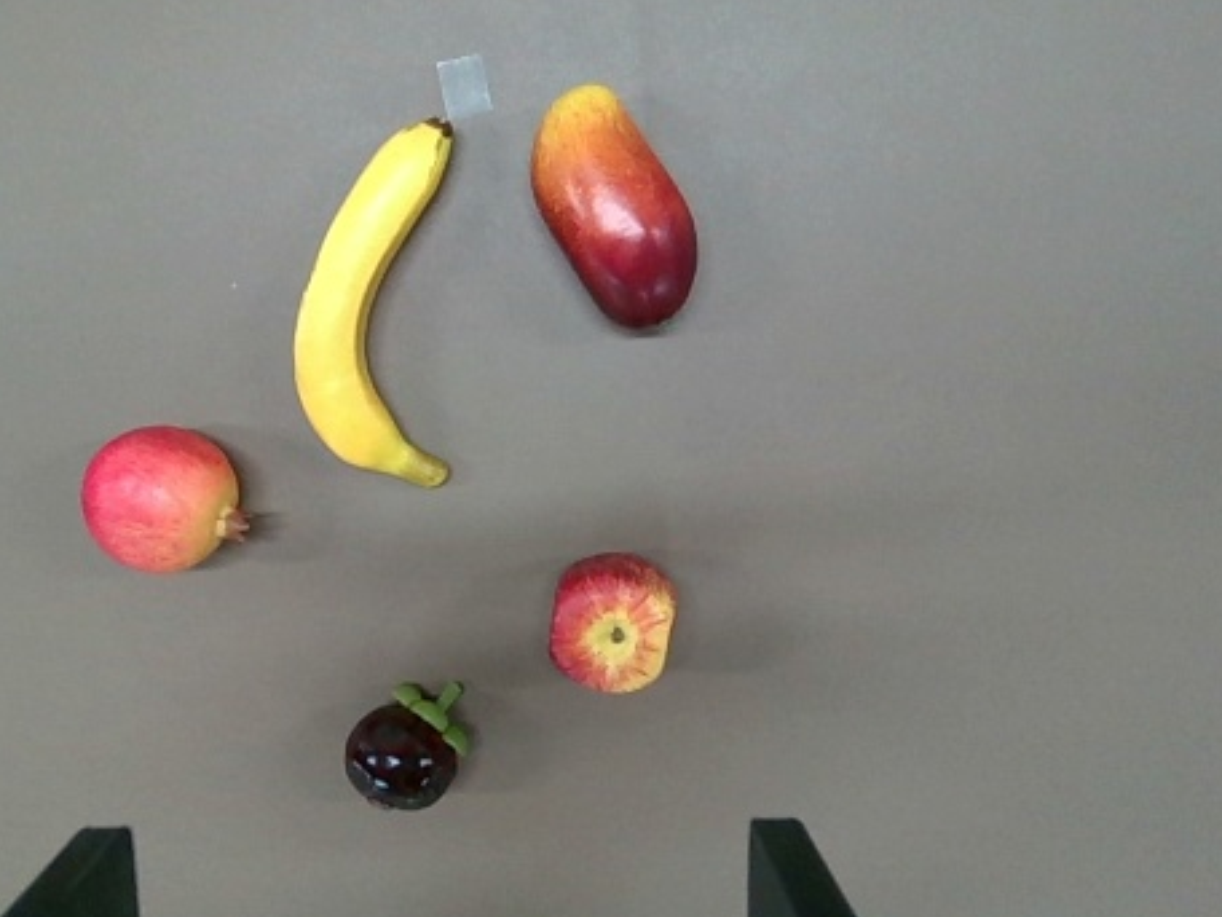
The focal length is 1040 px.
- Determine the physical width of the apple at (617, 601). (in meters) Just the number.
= 0.059
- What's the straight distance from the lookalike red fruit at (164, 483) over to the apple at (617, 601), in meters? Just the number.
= 0.234
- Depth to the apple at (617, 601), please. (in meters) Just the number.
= 0.519
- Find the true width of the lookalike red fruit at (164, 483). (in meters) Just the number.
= 0.077
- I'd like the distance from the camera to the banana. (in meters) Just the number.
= 0.512
